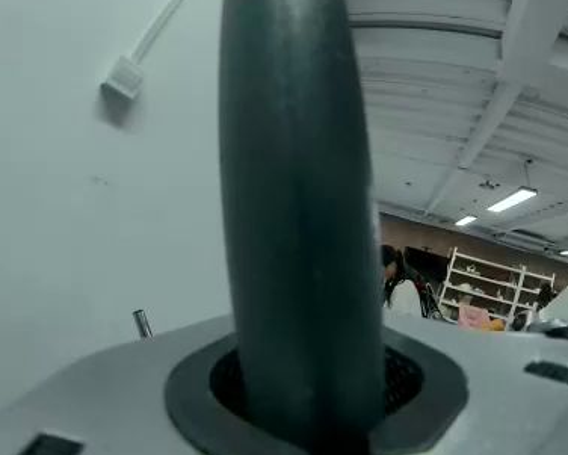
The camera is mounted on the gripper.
Operator: How long would a straight line from the spot at pixel (475, 117) to the spot at pixel (423, 176) be, in centimeters? Answer in JSON.
Robot: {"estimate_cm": 210}
Operator: Is the spot at pixel (478, 167) more than 200 centimetres from where the picture was taken? Answer in JSON.
Robot: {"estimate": true}
Operator: How much distance separates the camera from the spot at pixel (423, 176), in centimeters? Answer in JSON.
Robot: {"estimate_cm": 366}
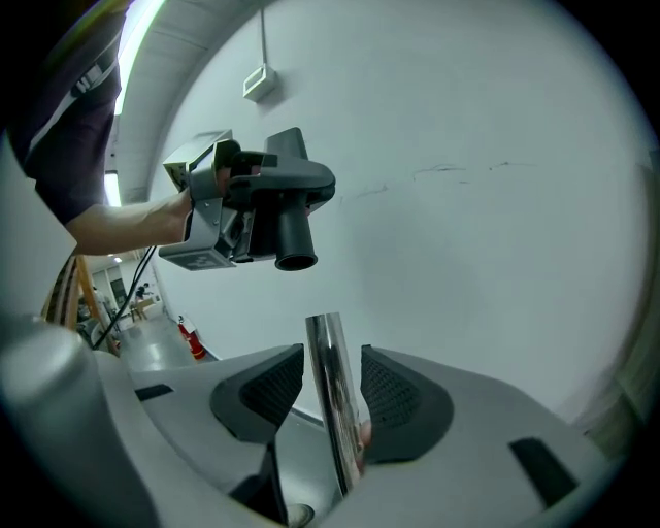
Operator: How long would a straight line from the spot at pixel (308, 143) to the spot at pixel (228, 336) be, in centimeters? Answer in JSON.
Robot: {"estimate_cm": 84}
Operator: Is the spot at pixel (304, 136) more than 10 centimetres from where the picture was taken? Answer in JSON.
Robot: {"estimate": true}
Operator: How much distance separates the camera from the spot at pixel (462, 233), in centimeters? Answer in JSON.
Robot: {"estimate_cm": 21}
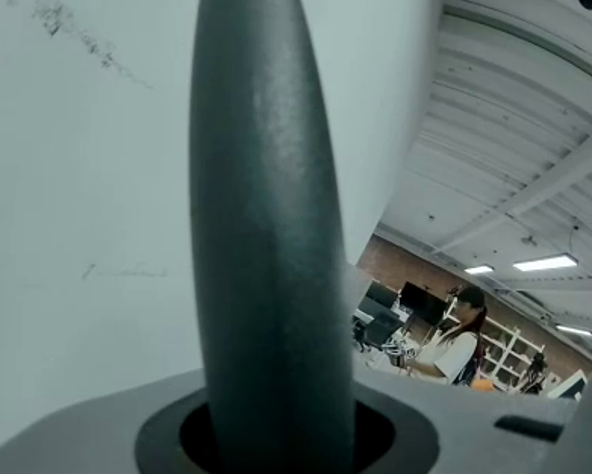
Operator: How long would a straight line from the spot at pixel (348, 164) to the spot at pixel (448, 187) be, in centimeters? Answer in JSON.
Robot: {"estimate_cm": 321}
Operator: Is the spot at pixel (159, 61) more than 5.5 centimetres from where the picture was taken? Answer in JSON.
Robot: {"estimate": true}
Operator: How much distance separates the camera from the spot at pixel (444, 308), in centimeters? Answer in JSON.
Robot: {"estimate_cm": 529}
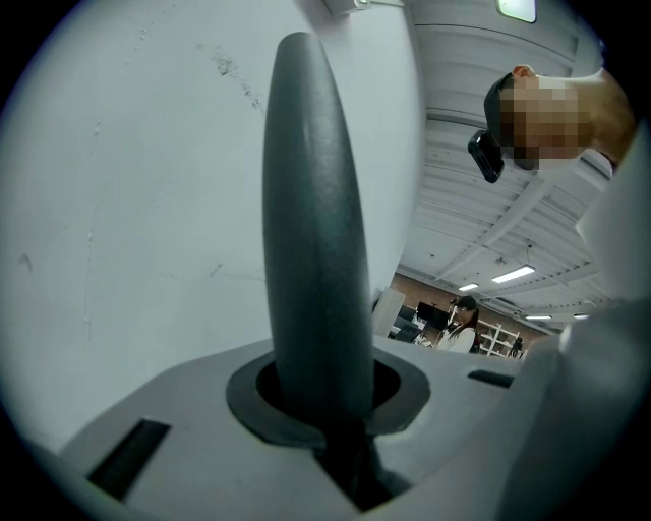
Operator: How long would a straight line from the spot at pixel (442, 287) to the spot at pixel (220, 177) be, in centimeters? Answer in JSON.
Robot: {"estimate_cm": 692}
Operator: Is the spot at pixel (198, 225) more than 6 centimetres from where the picture was taken? Answer in JSON.
Robot: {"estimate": true}
Operator: How much distance separates the camera from the spot at pixel (435, 272), in centimeters? Answer in JSON.
Robot: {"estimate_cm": 518}
